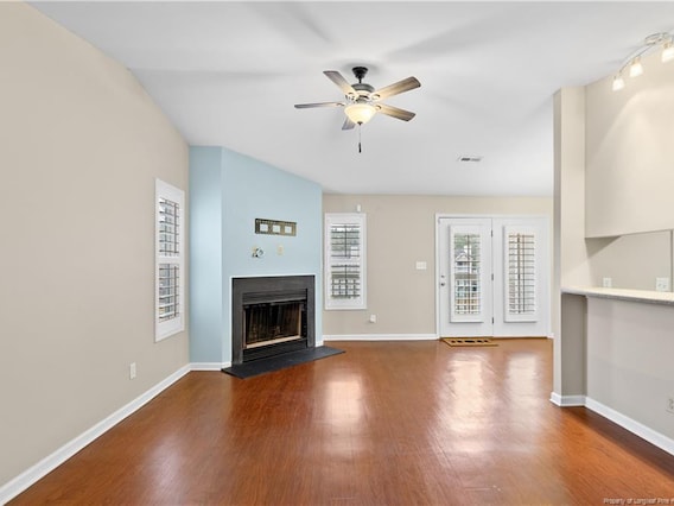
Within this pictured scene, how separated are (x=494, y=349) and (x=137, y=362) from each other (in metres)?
4.55

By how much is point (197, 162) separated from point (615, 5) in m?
4.06

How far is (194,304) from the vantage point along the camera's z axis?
4.56 metres

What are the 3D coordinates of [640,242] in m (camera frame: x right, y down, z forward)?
(2.54, -0.08, 3.15)

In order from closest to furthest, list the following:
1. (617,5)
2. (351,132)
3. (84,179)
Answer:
(617,5) < (84,179) < (351,132)

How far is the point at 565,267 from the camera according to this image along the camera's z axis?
10.7ft

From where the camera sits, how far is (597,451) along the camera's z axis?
8.13ft

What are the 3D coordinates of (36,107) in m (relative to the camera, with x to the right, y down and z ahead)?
(-1.79, -0.87, 2.38)

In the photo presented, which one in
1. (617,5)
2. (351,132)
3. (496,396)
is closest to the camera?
(617,5)

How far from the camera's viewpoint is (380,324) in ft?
20.8

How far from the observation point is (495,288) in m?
6.32

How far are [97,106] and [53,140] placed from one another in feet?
1.87

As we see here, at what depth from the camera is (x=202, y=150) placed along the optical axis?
15.1ft

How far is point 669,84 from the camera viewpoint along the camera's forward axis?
2565mm

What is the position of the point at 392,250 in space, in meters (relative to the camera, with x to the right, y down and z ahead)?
(0.92, -0.05, 6.37)

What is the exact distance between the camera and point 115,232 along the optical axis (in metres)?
3.16

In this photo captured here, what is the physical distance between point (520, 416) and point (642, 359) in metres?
0.98

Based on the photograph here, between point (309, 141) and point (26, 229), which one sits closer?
point (26, 229)

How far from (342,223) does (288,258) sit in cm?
132

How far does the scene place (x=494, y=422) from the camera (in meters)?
2.98

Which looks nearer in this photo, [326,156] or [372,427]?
[372,427]

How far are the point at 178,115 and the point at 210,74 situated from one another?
37.2 inches
